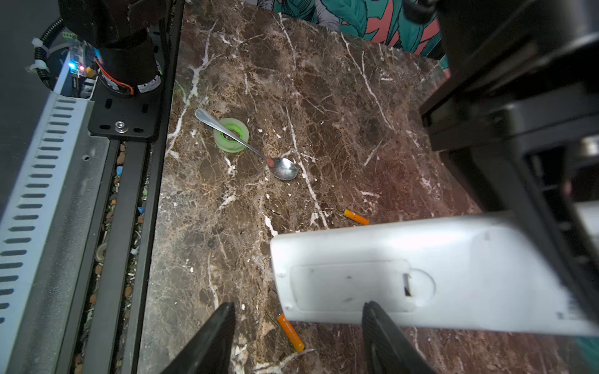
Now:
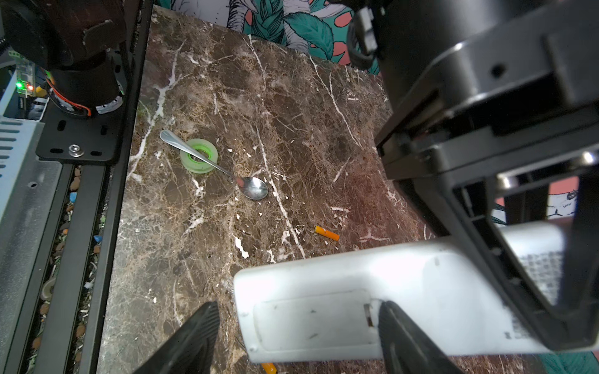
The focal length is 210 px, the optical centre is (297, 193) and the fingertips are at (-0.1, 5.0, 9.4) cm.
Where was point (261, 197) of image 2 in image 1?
[290, 178]
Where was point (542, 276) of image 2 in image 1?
out of view
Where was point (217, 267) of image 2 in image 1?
[248, 244]
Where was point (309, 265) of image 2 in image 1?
[347, 233]
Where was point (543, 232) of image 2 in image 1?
out of view
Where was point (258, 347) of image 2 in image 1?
[293, 306]
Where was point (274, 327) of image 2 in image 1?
[309, 289]
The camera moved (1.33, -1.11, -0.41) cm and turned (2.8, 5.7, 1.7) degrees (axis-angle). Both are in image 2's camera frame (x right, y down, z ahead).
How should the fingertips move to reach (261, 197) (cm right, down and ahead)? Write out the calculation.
In image 1: (290, 178)
Lens distortion: small
Without the rotation = (290, 178) rotated by (-2.8, -5.7, -1.7) degrees = (269, 189)
Parallax in x = 269 - 261 = 8 px, too small to triangulate
Depth ≈ 31.9 cm
Right of the camera = (x - centre x) * depth / focal length = (261 - 297) * 31.9 / 210 = -5.5 cm
Down from the camera = (y - centre y) * depth / focal length = (197 - 193) * 31.9 / 210 = 0.6 cm
From the fingertips = (right, down, depth) - fingertips = (-5.5, 0.6, 31.9) - (-0.1, 5.0, 9.4) = (-5.4, -4.4, 22.5) cm
If I closed now, would that point be between the fingertips? no
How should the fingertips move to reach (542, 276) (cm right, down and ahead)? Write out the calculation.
In image 1: out of view, so can't triangulate
Depth ≈ 8.2 cm
Right of the camera ≈ 9.6 cm
Down from the camera ≈ 3.0 cm
From the fingertips = (right, down, depth) - fingertips = (9.6, 3.0, 8.2) - (-0.1, 5.0, 9.4) = (9.7, -2.0, -1.2) cm
If I closed now, would that point be between the fingertips? no
